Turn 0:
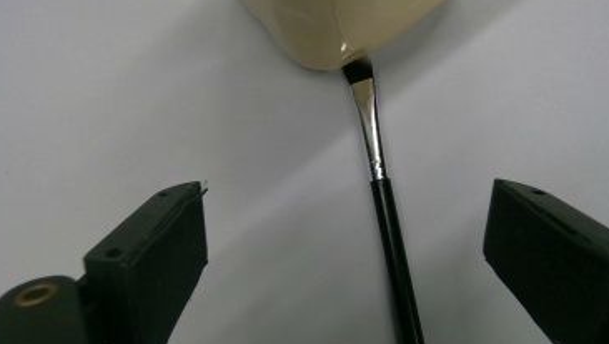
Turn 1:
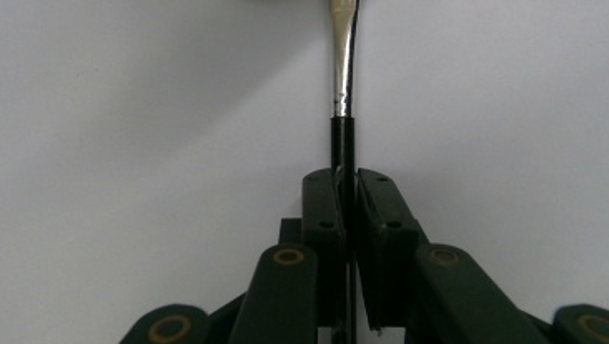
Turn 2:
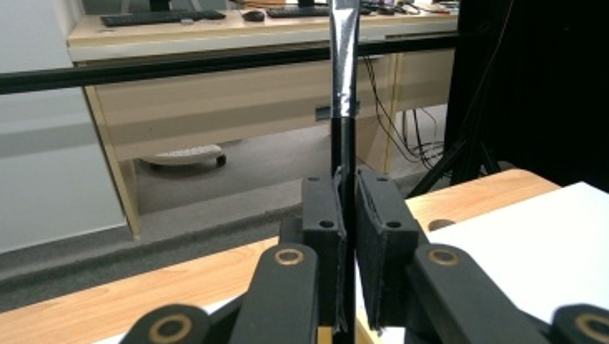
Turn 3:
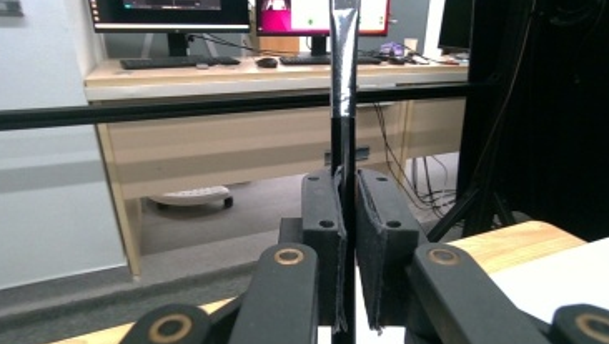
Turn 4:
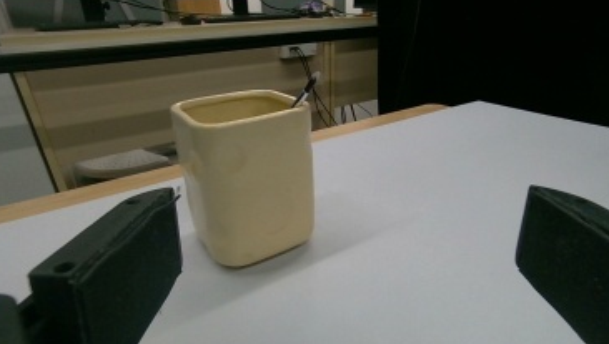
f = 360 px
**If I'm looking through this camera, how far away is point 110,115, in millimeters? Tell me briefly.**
Roughly 1314mm from the viewpoint.

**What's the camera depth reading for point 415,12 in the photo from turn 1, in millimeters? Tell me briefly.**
It's roughly 116mm from the lens.

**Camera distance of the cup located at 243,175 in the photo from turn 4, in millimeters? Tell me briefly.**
229mm, roughly.

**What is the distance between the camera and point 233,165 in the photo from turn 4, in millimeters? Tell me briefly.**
223mm.

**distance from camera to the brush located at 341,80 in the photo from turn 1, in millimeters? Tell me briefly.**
Close to 114mm.

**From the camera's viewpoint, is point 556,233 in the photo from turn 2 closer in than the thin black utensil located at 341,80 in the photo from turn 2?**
No

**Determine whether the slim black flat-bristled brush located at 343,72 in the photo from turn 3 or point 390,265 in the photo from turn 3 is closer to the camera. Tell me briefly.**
Point 390,265 in the photo from turn 3 is nearer the lens.

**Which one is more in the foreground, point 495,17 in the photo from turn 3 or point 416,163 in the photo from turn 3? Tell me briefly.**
Point 495,17 in the photo from turn 3 is nearer the lens.

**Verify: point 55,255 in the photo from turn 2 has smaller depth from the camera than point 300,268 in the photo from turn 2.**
No

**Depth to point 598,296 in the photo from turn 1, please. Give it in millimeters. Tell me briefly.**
104mm or so.

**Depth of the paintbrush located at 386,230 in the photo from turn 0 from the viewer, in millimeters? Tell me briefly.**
About 130mm.

